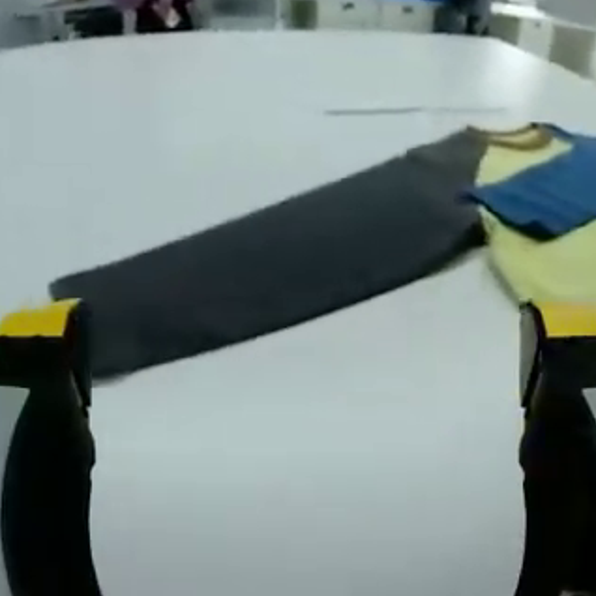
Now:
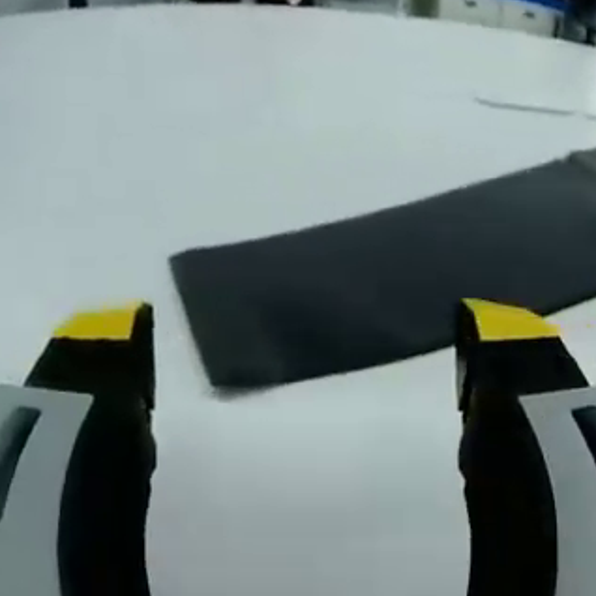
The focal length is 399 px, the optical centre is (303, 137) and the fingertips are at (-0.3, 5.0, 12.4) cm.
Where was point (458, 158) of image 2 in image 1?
[314, 162]
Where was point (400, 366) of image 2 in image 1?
[227, 353]
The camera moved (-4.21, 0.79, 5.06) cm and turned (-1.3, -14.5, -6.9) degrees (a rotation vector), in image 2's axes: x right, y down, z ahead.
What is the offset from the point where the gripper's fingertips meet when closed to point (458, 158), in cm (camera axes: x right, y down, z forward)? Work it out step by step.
Same point in image 1: (314, 162)
Lens distortion: too large to triangulate
Estimated depth ≈ 31.5 cm
Right of the camera ≈ 12.9 cm
Down from the camera ≈ 1.8 cm
Offset = (right, down, depth) - fingertips = (12.9, 1.8, 31.5) - (-0.3, 5.0, 12.4) = (13.2, -3.2, 19.1) cm
Between the fingers? no
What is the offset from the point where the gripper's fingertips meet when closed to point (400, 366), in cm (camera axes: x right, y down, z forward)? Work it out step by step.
Same point in image 1: (227, 353)
Lens distortion: too large to triangulate
Estimated depth ≈ 14.8 cm
Right of the camera ≈ 4.2 cm
Down from the camera ≈ 9.9 cm
Offset = (right, down, depth) - fingertips = (4.2, 9.9, 14.8) - (-0.3, 5.0, 12.4) = (4.5, 4.9, 2.4) cm
Between the fingers? no
